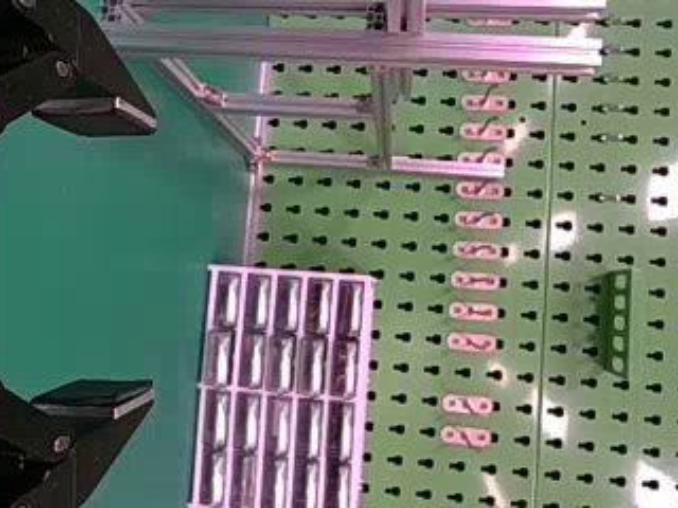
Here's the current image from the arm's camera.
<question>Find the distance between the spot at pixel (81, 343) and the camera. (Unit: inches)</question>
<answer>15.5 in</answer>
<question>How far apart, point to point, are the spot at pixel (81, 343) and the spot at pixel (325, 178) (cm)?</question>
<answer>47.0 cm</answer>
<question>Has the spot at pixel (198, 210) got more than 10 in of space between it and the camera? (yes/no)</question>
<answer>yes</answer>
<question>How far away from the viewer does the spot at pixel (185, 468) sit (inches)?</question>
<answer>23.2 in</answer>
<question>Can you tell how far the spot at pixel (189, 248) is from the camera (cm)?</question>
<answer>57.5 cm</answer>
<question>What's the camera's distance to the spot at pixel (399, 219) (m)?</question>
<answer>0.746 m</answer>
